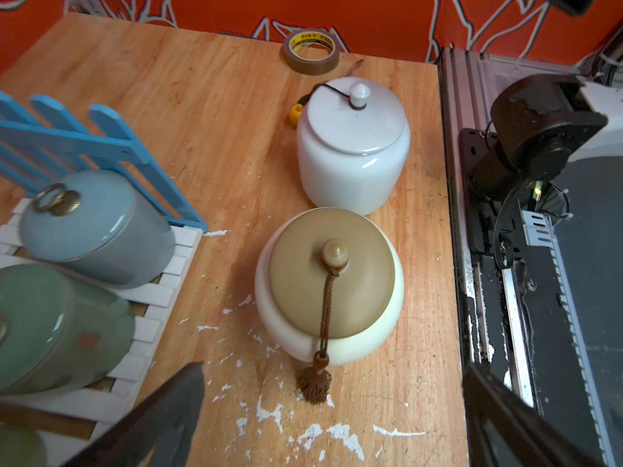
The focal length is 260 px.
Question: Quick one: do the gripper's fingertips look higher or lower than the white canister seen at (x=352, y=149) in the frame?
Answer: lower

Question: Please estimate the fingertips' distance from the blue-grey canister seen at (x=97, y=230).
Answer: 0.210 m

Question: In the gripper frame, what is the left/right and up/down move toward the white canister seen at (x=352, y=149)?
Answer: right: 0.021 m, up: 0.037 m

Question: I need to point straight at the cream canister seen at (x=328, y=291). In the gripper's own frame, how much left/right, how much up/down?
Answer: left: 0.001 m, down: 0.034 m

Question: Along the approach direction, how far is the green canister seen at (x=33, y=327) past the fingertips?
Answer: 0.058 m

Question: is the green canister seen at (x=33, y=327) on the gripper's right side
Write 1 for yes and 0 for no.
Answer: 0

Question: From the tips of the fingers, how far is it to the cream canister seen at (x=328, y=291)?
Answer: 0.089 m

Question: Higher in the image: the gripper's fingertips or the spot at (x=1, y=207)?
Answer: the spot at (x=1, y=207)

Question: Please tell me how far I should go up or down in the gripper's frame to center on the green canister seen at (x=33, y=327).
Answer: down: 0.040 m

